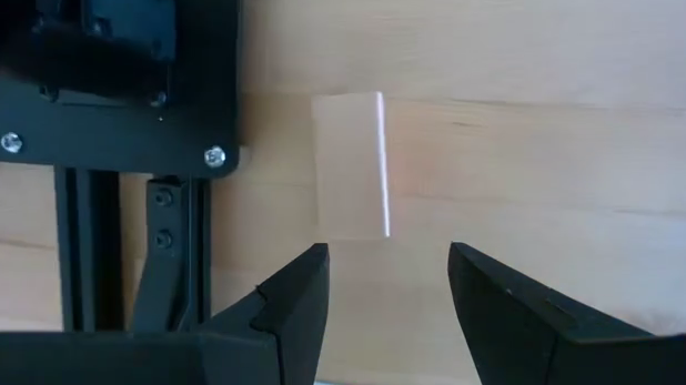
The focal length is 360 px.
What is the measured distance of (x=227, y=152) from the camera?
171 millimetres

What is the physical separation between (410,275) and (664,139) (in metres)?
0.131

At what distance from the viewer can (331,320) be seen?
0.197 metres

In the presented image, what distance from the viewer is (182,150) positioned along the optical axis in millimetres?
172

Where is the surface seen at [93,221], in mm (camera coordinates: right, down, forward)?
(-136, 16, 197)

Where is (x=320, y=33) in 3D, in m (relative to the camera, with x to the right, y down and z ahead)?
(-0.012, -0.081, 0.185)

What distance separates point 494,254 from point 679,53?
4.63 inches

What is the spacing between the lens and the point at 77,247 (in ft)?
0.656

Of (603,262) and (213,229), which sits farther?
(213,229)

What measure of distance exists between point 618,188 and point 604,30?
0.234 feet

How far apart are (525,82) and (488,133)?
0.028 meters

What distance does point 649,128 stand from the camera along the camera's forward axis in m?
0.157

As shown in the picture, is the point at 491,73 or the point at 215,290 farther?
the point at 215,290

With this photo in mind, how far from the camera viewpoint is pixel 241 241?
20.3 cm

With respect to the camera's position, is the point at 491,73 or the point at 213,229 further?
the point at 213,229

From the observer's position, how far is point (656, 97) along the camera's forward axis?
156 mm

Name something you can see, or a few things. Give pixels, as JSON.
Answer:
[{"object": "pale tan block", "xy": [352, 165]}]

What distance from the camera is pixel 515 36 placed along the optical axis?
0.545ft
